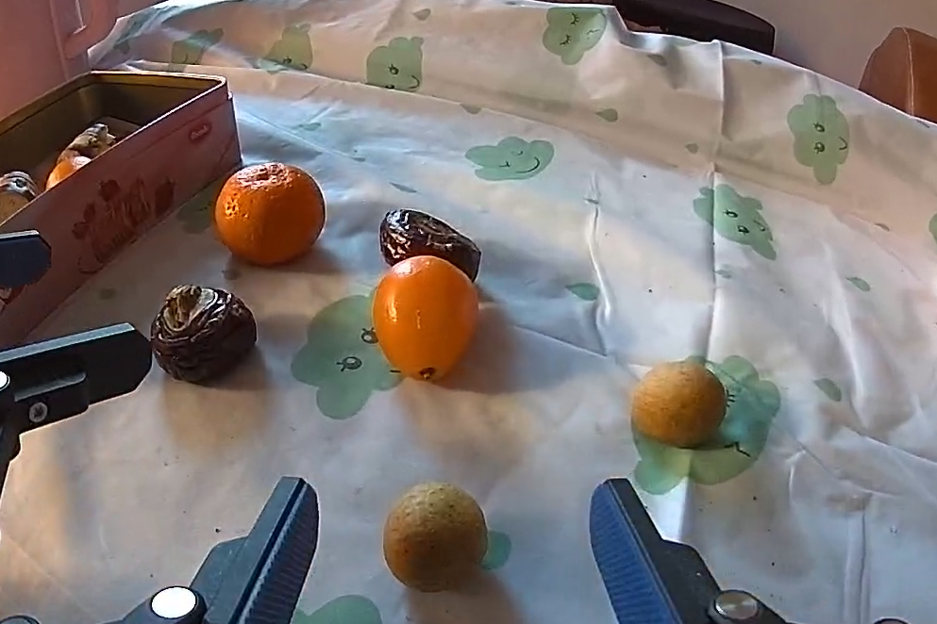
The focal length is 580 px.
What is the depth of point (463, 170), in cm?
29.1
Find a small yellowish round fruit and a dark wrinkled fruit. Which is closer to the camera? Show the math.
Small yellowish round fruit: at (435, 533), depth ≈ 12.7 cm
Dark wrinkled fruit: at (204, 334), depth ≈ 17.4 cm
Compare the depths: 12.7 < 17.4
Closer to the camera: small yellowish round fruit
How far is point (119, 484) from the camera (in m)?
0.15
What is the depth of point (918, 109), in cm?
80.1
